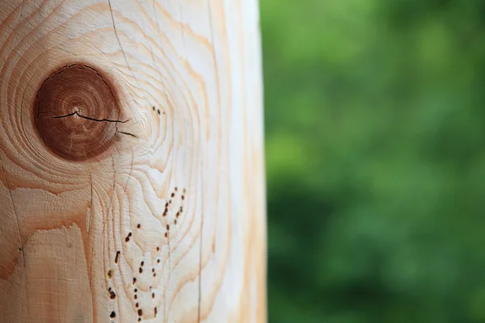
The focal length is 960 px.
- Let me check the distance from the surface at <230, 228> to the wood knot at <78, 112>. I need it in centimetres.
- Approximately 9.8 centimetres
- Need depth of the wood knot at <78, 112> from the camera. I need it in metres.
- Approximately 0.399 metres
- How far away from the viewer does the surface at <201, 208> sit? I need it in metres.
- Approximately 0.434 metres
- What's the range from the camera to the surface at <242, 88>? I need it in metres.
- Approximately 0.471 metres
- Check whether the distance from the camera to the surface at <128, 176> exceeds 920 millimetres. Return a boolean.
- False
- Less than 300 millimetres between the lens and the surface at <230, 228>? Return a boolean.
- False
